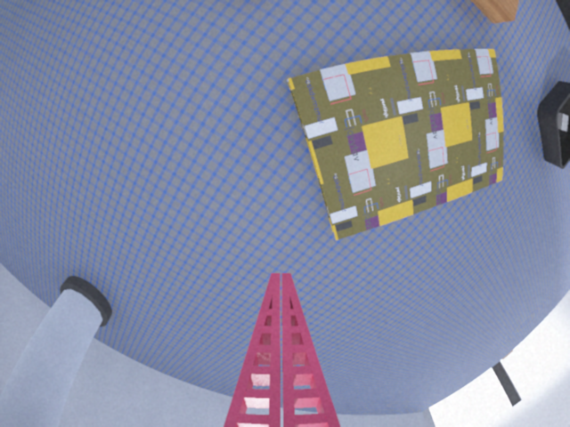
How far left or right should I steer the arm to line up with the book located at (401, 132)?
[A] 10 cm left
[B] 10 cm right
[B] 10 cm right
In the image from the wrist camera, what shift lines the gripper up on point (421, 126)?
[A] 12 cm right, then 7 cm down
[B] 12 cm right, then 7 cm up
[C] 12 cm left, then 7 cm down
[D] 12 cm left, then 7 cm up
[B] 12 cm right, then 7 cm up
What's the horizontal offset of point (64, 204) from the tool tip in this view?
[A] 25 cm left
[B] 25 cm right
[A] 25 cm left
Left/right offset of point (482, 261) with respect to the end effector?
[A] 29 cm right
[B] 29 cm left
[A] 29 cm right
What vertical jog, in the tool frame, puts the fingertips in line with the book located at (401, 132)?
[A] 6 cm down
[B] 6 cm up
[B] 6 cm up
